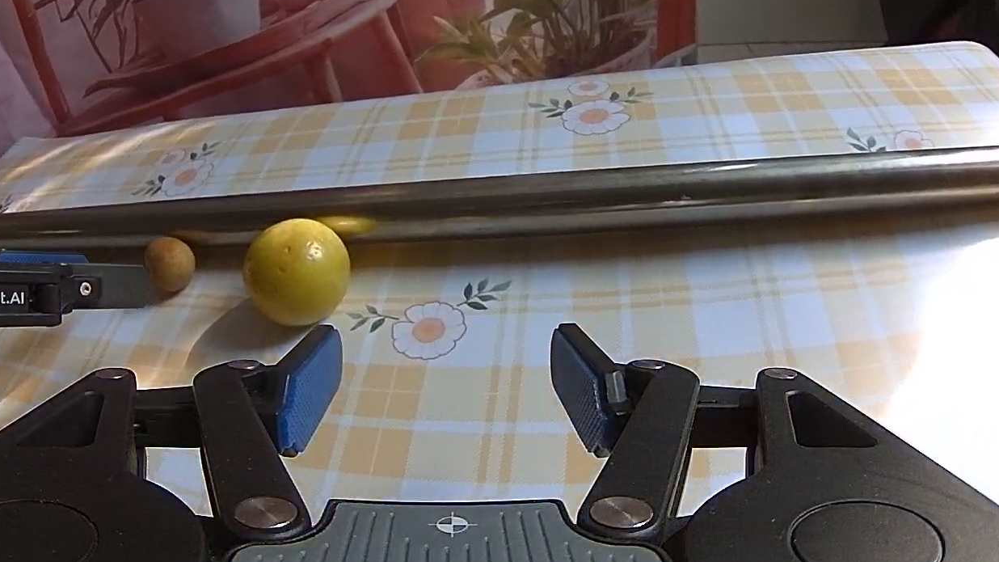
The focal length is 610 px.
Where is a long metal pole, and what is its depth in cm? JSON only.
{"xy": [811, 185], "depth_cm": 22.6}
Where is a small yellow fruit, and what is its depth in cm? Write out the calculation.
Pixel: (295, 265)
Edge pixels: (242, 272), (349, 272)
Span in pixels = 349 - 242 = 107 px
Physical span ≈ 4.7 cm
Distance from the camera = focal length · physical span / span in pixels = 610 · 4.7 / 107 = 26.8 cm
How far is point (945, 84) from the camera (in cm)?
29.2
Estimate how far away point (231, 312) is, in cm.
27.6
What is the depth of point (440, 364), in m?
0.231
